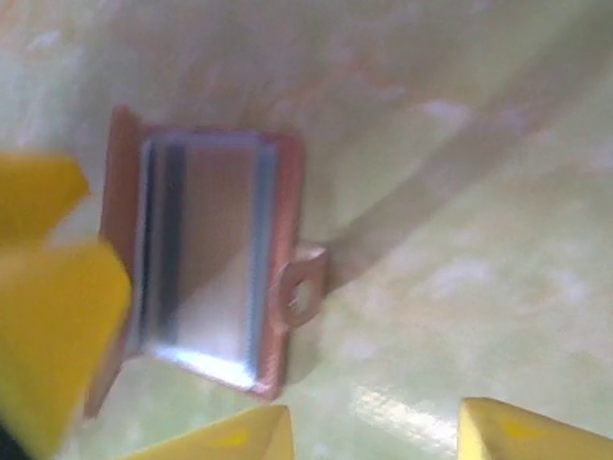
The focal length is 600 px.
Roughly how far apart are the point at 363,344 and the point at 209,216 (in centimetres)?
8.2

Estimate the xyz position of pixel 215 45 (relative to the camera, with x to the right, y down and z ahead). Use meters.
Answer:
(-0.038, -0.078, 0.251)

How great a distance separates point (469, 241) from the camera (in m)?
0.19

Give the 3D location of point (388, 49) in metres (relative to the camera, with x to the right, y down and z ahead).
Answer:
(0.029, -0.063, 0.203)

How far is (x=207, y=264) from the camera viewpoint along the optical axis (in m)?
0.25

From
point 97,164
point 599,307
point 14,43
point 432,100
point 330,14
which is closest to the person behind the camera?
point 599,307

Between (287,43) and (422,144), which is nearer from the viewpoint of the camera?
(422,144)

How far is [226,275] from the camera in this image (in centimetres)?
24.4

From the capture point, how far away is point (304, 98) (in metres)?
0.23

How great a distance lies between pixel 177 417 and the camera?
0.909ft

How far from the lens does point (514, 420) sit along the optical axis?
0.267 ft

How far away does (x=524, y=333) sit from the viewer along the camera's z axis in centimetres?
18.1

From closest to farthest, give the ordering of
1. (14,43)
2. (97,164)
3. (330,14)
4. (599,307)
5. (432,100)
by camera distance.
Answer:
(599,307), (432,100), (330,14), (97,164), (14,43)

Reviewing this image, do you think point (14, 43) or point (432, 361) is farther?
point (14, 43)

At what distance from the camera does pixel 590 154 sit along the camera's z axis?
0.17 metres

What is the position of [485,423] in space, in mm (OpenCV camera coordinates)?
(24, 26, 80)

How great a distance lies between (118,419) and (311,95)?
0.610 feet

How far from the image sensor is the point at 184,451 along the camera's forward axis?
0.08 m

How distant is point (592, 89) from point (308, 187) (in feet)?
0.35

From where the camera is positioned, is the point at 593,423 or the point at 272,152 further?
the point at 272,152

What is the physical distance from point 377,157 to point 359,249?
0.03 meters

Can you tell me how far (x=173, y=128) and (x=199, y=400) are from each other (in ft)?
0.39

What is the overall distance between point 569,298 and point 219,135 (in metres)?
0.15
